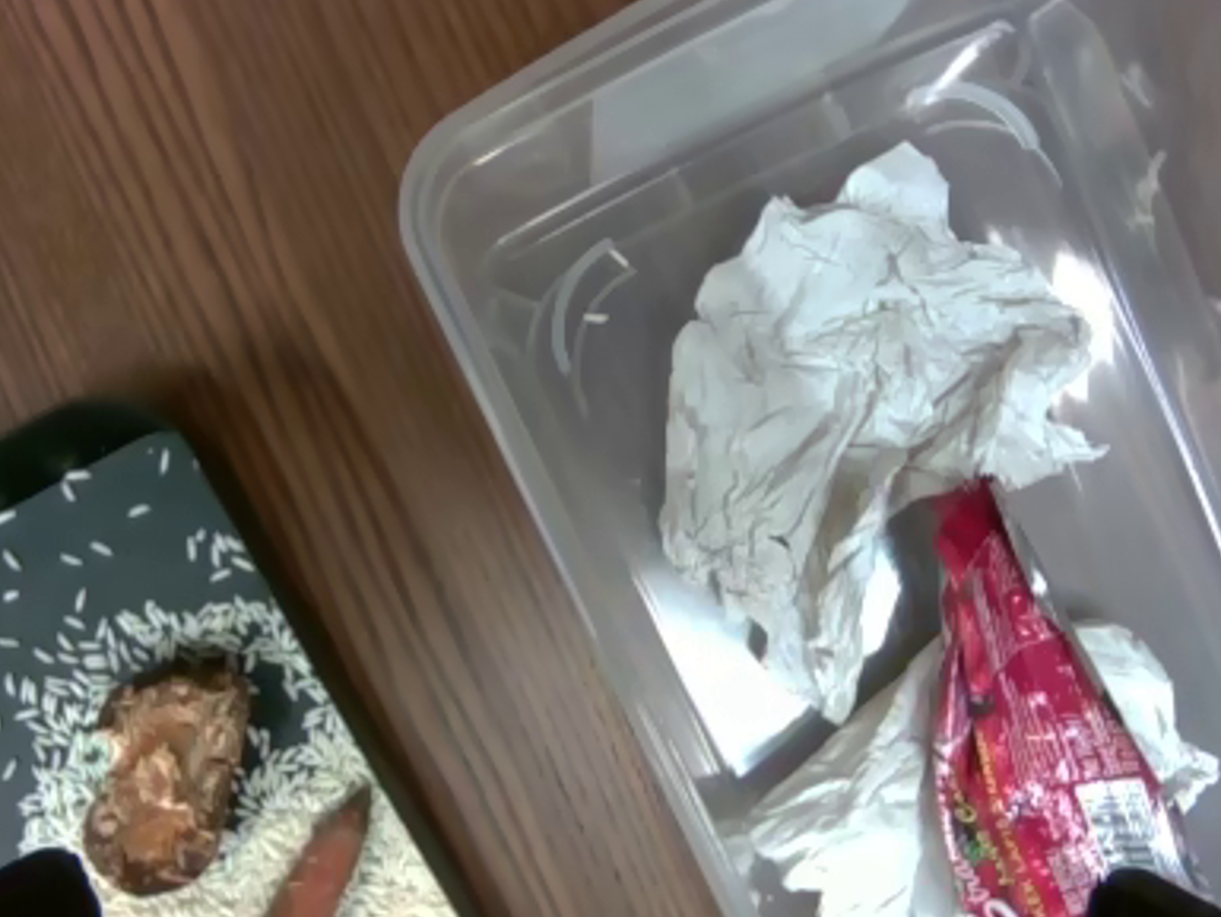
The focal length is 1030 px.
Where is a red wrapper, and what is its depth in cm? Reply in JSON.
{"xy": [1051, 807], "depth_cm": 27.3}
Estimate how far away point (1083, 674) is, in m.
0.267
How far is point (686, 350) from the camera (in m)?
0.280
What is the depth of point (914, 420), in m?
0.284
